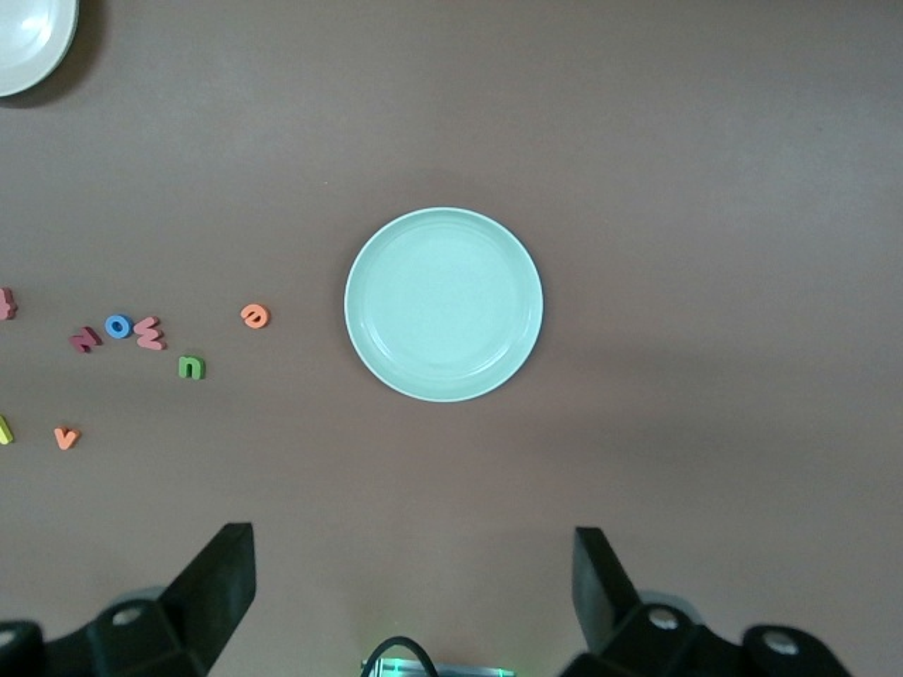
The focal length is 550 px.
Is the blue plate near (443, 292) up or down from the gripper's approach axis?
up

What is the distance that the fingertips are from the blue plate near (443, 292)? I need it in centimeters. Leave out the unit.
41.6

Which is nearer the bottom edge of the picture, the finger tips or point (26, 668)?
point (26, 668)

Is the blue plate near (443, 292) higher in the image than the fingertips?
yes

